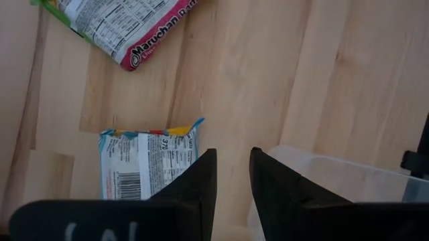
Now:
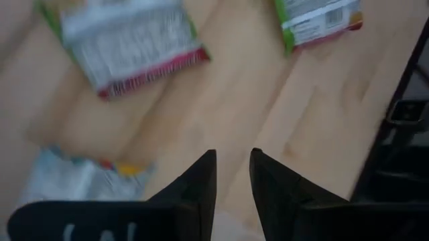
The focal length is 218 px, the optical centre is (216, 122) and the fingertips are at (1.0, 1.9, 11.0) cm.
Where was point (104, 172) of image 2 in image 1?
[158, 138]
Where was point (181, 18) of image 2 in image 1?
out of view
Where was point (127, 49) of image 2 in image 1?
[130, 9]
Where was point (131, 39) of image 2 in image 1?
out of view
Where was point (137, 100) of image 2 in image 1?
[162, 61]
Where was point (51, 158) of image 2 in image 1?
[109, 140]
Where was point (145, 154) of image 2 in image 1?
[191, 111]
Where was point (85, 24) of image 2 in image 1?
out of view
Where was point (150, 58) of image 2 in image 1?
[156, 9]
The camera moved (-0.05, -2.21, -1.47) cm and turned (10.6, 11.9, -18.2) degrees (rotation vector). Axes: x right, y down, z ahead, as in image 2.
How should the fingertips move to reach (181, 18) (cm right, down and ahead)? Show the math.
Same point in image 1: out of view, so can't triangulate
Estimated depth ≈ 24.1 cm
Right of the camera = (x − centre x) × depth ÷ focal length = (181 − 216) × 24.1 ÷ 218 = -3.9 cm
Down from the camera = (y − centre y) × depth ÷ focal length = (18 − 122) × 24.1 ÷ 218 = -11.5 cm
From the fingertips = (right, down, depth) − fingertips = (-3.9, -11.5, 24.1) − (1.0, 1.9, 11.0) = (-4.9, -13.4, 13.1) cm
Would closing now pinch that exact spot? no
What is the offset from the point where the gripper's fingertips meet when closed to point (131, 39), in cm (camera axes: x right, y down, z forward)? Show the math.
Same point in image 1: out of view, so can't triangulate
Estimated depth ≈ 21.4 cm
Right of the camera = (x − centre x) × depth ÷ focal length = (131 − 216) × 21.4 ÷ 218 = -8.3 cm
Down from the camera = (y − centre y) × depth ÷ focal length = (39 − 122) × 21.4 ÷ 218 = -8.1 cm
From the fingertips = (right, down, depth) − fingertips = (-8.3, -8.1, 21.4) − (1.0, 1.9, 11.0) = (-9.3, -10.0, 10.4) cm
Would closing now pinch that exact spot? no
